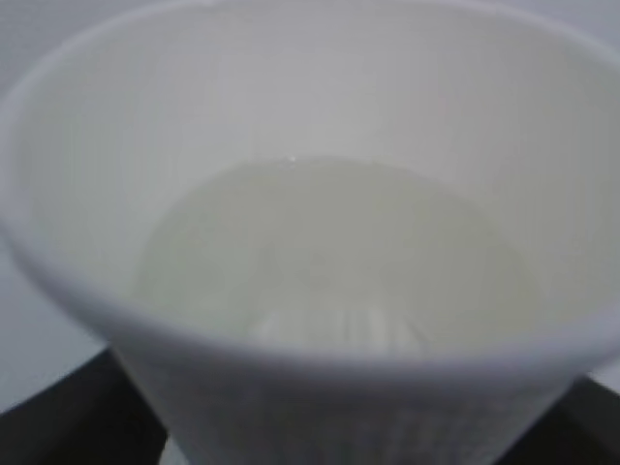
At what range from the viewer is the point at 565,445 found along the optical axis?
0.231ft

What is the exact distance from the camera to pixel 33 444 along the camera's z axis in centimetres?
6.4

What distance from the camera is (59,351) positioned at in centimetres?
16.6

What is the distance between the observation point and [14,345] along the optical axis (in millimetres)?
168

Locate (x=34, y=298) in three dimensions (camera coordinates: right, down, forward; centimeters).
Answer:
(-10.6, 3.2, 18.5)

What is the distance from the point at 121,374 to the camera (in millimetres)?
83

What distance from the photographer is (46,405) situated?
0.241 feet

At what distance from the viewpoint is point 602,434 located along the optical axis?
66 millimetres

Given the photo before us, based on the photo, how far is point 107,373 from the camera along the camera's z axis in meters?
0.083

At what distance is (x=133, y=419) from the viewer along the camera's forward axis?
3.30 inches

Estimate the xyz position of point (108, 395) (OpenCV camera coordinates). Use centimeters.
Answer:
(-3.2, 2.8, 7.6)
